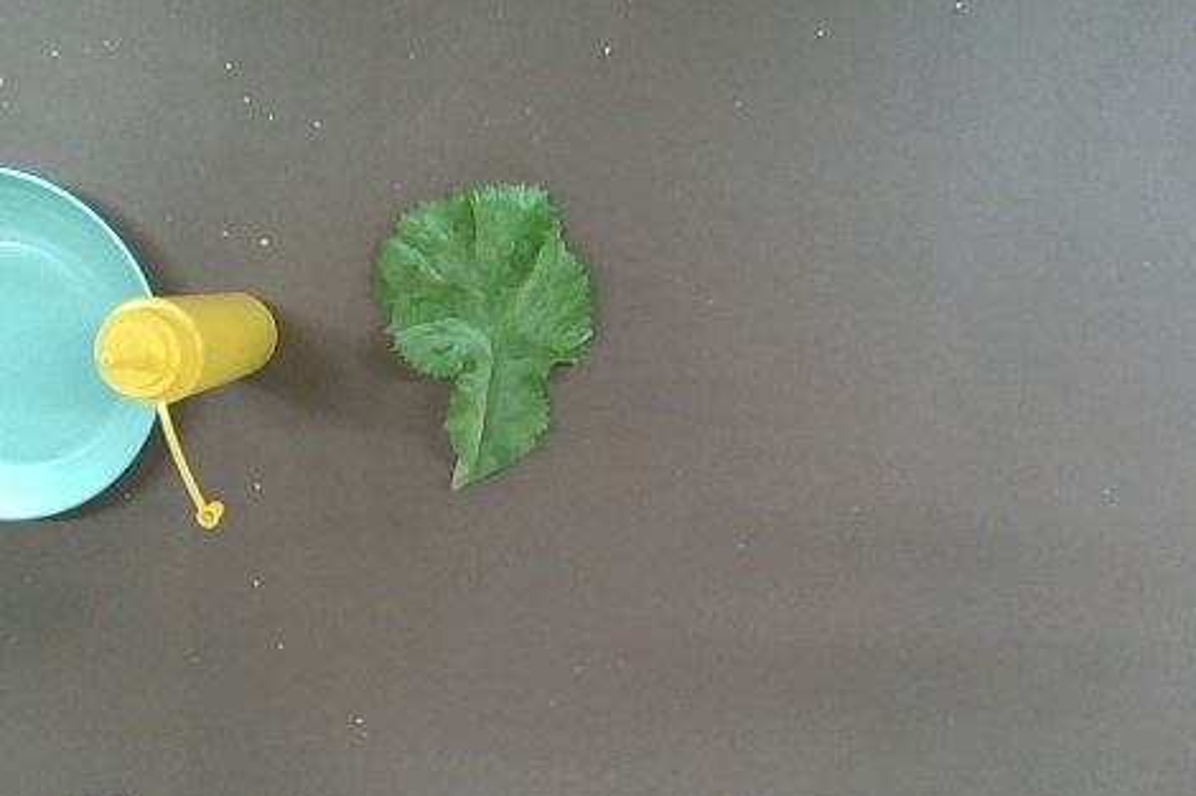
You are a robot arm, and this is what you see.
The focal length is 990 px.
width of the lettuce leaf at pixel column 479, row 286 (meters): 0.108
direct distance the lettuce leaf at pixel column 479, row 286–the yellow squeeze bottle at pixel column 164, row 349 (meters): 0.192
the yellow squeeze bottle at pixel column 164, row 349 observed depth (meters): 0.418
